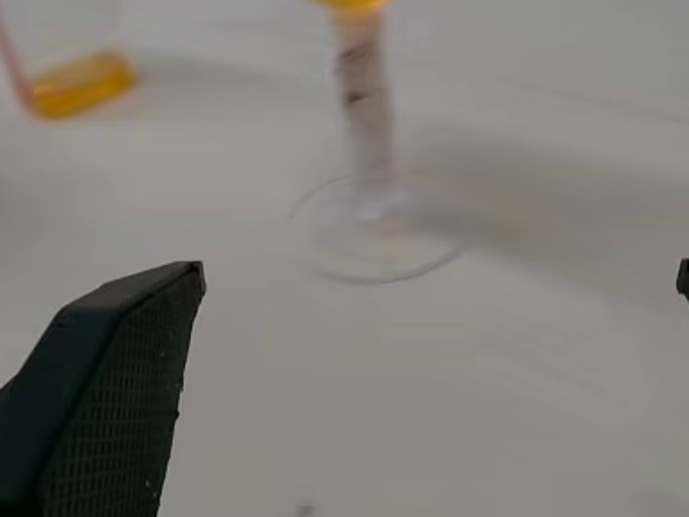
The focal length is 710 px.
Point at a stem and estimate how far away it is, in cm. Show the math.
Location: (362, 74)
Opposite edges: (343, 108), (390, 103)
Apparent size = √((390 - 343)² + (108 - 103)²) = 47 px
Actual size ≈ 1.4 cm
Distance = focal length · actual size / apparent size = 710 · 1.4 / 47 = 21.1 cm
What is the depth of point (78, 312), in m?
0.075
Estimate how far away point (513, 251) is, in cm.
24.0
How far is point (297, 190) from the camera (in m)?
0.280
